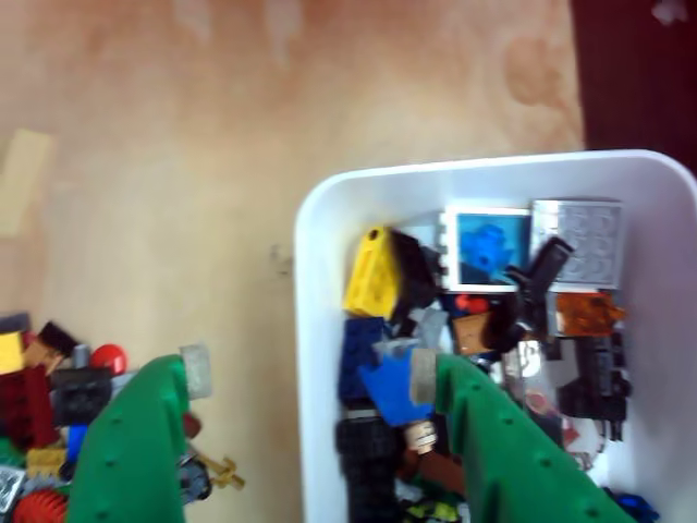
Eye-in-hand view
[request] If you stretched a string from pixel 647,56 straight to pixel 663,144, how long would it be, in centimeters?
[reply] The distance is about 7.7 cm.
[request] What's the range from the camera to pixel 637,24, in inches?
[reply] Around 12.2 in.
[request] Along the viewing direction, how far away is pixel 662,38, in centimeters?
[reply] The camera is 30.7 cm from pixel 662,38.
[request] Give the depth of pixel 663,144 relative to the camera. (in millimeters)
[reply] I'd estimate 298 mm.
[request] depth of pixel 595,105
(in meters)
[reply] Its depth is about 0.306 m.
